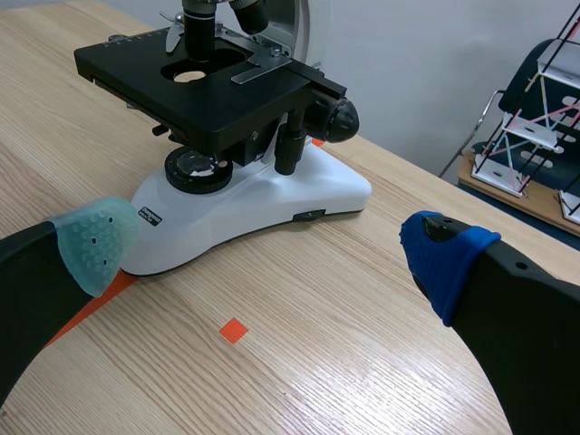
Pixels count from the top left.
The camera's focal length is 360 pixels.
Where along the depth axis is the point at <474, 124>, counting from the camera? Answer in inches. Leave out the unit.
50.3
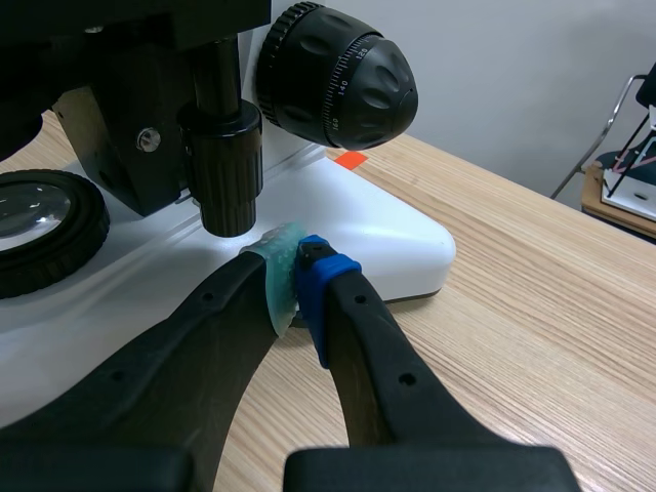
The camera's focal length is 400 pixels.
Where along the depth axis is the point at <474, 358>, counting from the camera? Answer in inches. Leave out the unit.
8.8
